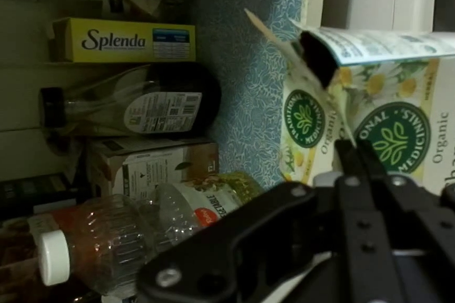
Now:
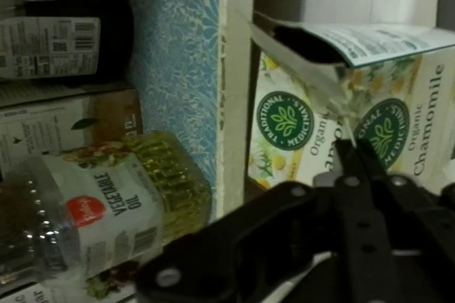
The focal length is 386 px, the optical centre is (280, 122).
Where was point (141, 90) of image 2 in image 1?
[221, 143]
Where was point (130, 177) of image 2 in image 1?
[228, 198]
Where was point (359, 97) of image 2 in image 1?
moved
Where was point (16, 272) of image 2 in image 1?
hidden
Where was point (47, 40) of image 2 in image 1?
[168, 107]
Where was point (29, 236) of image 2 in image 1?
[173, 231]
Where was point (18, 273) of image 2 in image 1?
hidden
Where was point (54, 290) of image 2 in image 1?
hidden
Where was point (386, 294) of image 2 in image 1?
on the gripper
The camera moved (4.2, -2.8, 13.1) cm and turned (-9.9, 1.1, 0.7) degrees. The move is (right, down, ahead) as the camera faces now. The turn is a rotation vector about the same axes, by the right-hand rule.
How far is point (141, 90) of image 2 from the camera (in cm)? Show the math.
Match in image 1: (221, 143)
Lens distortion: small
Corrected for the turn = (221, 143) rotated by (9.9, -1.1, -0.7) degrees = (213, 77)
Disparity in x = 213 - 141 = 72 px
Pixels from centre = 213 - 280 = -67 px
Depth = (focal length · move right - pixels from centre · move ahead) / disparity = (386 · 4.2 - (-67) · 13.1) / 72 = (1621.2 - (-877.7)) / 72 = 2498.9 / 72 = 34.7 cm
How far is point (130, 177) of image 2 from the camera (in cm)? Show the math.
Match in image 1: (228, 198)
Lens distortion: small
Corrected for the turn = (228, 198) rotated by (9.9, -1.1, -0.7) degrees = (222, 131)
Disparity in x = 222 - 130 = 92 px
Pixels from centre = 222 - 280 = -58 px
Depth = (focal length · move right - pixels from centre · move ahead) / disparity = (386 · 4.2 - (-58) · 13.1) / 92 = (1621.2 - (-759.8)) / 92 = 2381 / 92 = 25.9 cm
